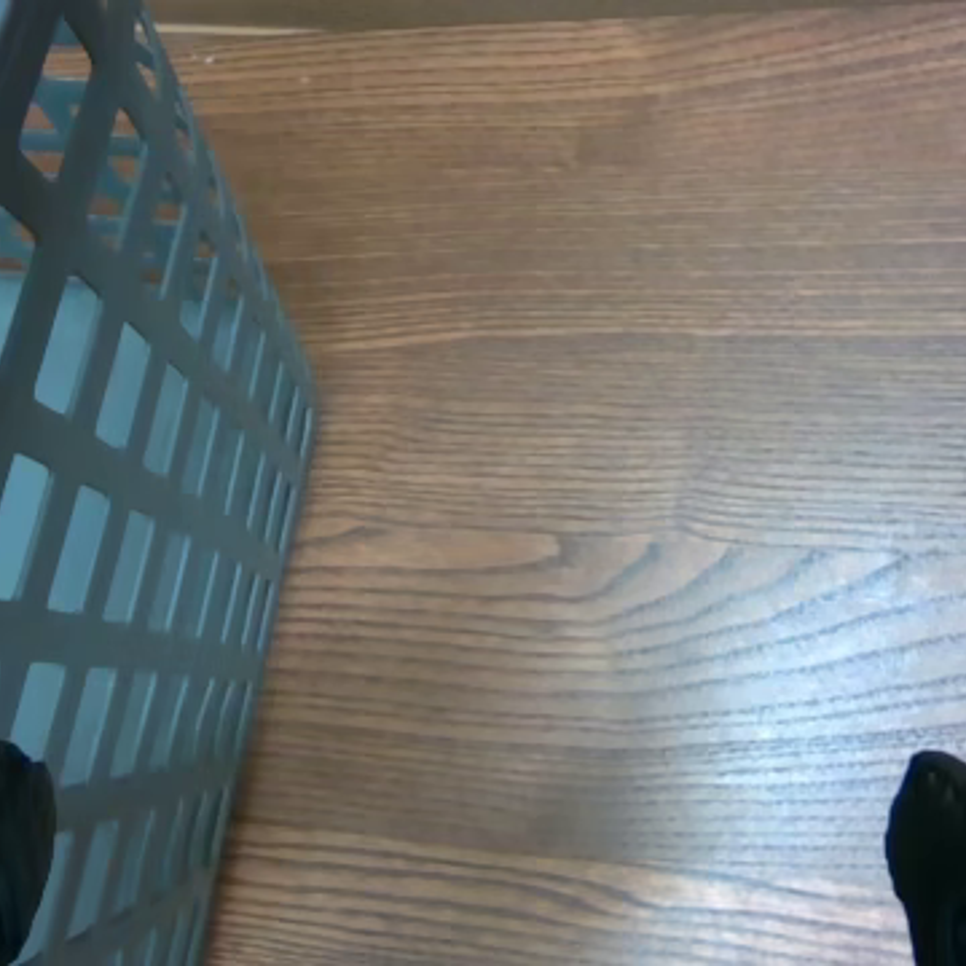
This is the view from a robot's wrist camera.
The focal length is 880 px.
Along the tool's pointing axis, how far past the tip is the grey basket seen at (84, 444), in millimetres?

Something like 87mm.

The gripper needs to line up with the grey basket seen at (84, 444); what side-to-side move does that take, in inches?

Best guess: 2.8in left.

